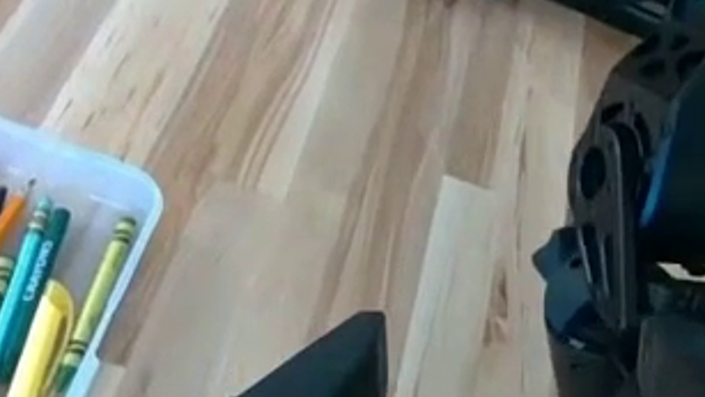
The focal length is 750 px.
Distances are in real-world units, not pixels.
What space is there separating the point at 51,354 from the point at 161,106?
0.158m

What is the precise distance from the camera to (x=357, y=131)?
47.6 centimetres

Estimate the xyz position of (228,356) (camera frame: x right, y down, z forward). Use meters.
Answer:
(-0.061, 0.080, 0.385)

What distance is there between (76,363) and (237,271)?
0.299ft

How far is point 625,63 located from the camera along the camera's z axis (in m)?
0.256

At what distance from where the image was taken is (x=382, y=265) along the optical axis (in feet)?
1.420

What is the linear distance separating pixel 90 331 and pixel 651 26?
1.567 ft

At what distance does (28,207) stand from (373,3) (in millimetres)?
268

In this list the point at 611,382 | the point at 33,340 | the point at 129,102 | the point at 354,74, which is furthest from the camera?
the point at 354,74

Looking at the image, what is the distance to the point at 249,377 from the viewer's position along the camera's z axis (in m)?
0.381

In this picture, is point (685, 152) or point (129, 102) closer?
point (685, 152)

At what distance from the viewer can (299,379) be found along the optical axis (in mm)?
82

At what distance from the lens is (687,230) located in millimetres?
239

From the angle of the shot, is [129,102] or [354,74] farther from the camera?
[354,74]

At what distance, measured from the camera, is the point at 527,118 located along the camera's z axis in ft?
1.711

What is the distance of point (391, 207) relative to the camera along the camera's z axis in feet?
1.491

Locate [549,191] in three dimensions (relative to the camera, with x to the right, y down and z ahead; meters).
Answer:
(0.135, -0.005, 0.493)

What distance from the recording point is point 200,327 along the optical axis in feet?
1.276

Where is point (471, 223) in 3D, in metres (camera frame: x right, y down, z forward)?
(0.076, 0.016, 0.464)

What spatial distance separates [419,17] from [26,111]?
265 millimetres

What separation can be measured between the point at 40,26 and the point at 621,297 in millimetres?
370

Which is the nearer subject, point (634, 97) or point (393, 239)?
point (634, 97)

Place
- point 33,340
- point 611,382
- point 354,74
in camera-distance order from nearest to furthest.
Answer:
point 611,382 → point 33,340 → point 354,74
